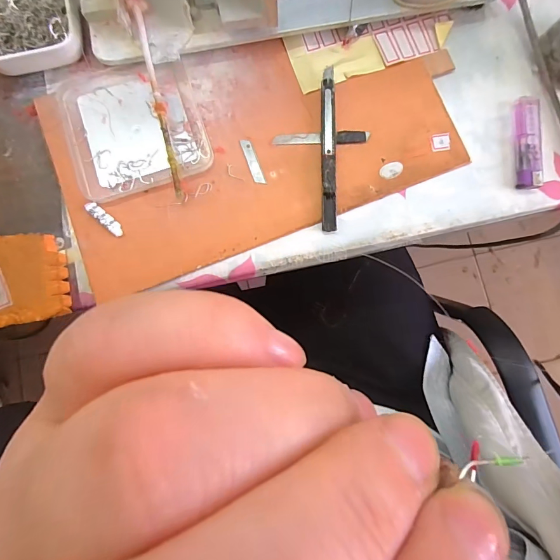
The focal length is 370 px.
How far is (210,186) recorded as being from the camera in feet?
0.964

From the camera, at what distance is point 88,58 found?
30.1 cm

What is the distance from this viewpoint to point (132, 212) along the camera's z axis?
0.969 ft

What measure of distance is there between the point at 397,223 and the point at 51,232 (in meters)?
0.280

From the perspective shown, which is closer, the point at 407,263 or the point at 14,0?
the point at 14,0

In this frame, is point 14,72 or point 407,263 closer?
point 14,72

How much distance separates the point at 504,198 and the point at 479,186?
0.022 metres

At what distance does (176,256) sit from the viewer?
29.2 centimetres

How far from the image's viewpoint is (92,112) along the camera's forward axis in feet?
0.977

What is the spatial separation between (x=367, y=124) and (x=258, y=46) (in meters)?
0.117

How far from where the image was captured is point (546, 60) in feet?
0.936

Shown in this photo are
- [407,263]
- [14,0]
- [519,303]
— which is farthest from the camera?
[519,303]

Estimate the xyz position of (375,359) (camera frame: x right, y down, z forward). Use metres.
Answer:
(0.098, 0.079, 0.380)

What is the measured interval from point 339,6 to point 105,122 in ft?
0.711

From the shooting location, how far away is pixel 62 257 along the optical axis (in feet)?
0.965

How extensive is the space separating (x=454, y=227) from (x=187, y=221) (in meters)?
0.217

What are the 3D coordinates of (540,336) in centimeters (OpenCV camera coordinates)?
(67.6, 14.1, 94.8)

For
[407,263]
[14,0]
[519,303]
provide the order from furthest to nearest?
1. [519,303]
2. [407,263]
3. [14,0]

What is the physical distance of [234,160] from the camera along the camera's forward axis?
0.967 feet

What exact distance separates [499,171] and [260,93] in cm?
21.2

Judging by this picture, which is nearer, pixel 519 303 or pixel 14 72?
pixel 14 72

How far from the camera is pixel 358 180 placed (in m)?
0.291

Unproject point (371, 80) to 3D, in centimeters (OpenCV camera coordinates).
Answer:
(7.9, -17.1, 29.4)
